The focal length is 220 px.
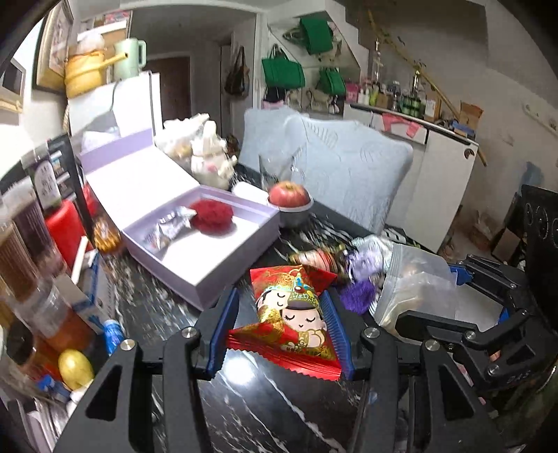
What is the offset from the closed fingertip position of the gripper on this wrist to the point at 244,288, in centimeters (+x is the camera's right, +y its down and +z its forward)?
(-5.1, 4.5, 18.5)

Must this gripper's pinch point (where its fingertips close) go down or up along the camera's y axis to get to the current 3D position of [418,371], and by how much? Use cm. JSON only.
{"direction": "down", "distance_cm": 1.8}

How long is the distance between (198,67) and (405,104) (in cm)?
329.7

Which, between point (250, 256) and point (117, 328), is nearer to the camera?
point (117, 328)

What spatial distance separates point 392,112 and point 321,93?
1217mm

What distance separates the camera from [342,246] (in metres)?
0.338

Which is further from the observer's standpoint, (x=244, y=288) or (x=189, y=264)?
(x=189, y=264)

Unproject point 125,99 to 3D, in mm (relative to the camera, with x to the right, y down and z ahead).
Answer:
(-742, -660, 677)

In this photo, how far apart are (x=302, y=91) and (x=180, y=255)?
242.3cm

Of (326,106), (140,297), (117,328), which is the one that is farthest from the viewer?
(326,106)

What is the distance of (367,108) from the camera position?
142.1 centimetres

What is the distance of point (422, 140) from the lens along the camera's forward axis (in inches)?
44.13

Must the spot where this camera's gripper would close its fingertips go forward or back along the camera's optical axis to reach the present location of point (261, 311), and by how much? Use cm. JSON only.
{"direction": "back", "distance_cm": 4.2}

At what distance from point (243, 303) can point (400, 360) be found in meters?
0.255

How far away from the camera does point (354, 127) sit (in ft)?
1.952

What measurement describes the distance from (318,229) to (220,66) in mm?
3250

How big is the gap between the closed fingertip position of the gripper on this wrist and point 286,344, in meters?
0.053

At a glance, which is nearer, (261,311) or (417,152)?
(261,311)

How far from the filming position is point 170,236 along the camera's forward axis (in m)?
0.378

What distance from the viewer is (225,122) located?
9.144ft

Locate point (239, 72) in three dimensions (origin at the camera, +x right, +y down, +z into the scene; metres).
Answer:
(-0.415, -1.767, 1.796)

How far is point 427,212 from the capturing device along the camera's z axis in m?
1.362

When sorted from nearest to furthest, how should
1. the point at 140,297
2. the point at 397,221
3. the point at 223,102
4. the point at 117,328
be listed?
the point at 117,328, the point at 140,297, the point at 397,221, the point at 223,102

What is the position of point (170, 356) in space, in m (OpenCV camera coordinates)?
(-0.039, 0.043, 0.061)

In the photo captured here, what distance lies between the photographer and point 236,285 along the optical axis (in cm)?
32.0

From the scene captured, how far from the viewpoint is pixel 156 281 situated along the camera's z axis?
0.313 metres

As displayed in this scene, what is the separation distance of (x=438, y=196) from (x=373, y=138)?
1140 millimetres
